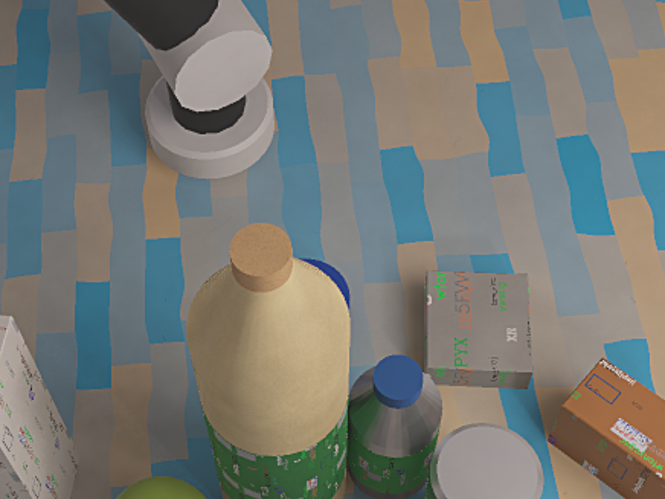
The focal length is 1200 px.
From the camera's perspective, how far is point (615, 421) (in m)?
0.80

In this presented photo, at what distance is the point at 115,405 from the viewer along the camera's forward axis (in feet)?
2.86

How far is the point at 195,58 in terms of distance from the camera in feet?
2.79

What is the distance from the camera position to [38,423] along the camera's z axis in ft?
2.42

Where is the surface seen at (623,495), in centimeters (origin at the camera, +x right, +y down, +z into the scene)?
(19.5, 16.6, 83.7)

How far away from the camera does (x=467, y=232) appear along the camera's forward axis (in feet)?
3.11

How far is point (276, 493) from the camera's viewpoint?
74.2 cm

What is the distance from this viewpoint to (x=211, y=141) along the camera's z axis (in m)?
0.95

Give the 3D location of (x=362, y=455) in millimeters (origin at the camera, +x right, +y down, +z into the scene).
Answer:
(19, 133, 785)

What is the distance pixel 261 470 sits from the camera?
2.330 feet

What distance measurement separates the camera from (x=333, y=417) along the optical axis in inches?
26.89

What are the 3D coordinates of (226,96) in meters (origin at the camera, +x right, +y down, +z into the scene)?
(-0.080, -0.115, 0.902)
